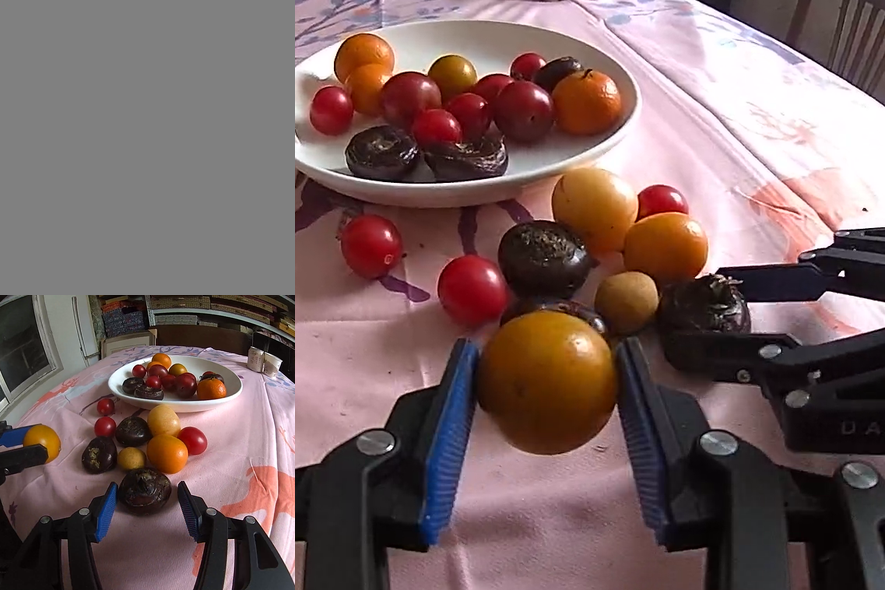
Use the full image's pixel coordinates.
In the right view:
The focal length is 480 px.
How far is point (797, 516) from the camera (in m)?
0.061
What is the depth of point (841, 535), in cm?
5.3
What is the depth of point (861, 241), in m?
0.193
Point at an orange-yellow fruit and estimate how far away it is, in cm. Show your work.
Location: (548, 381)
Opposite edges: (478, 395), (615, 368)
Size in pixels = sqrt((615 - 478)^2 + (395 - 368)^2) = 140 px
Actual size: about 3.3 cm
Depth = focal length * actual size / size in pixels = 480 * 3.3 / 140 = 11.3 cm
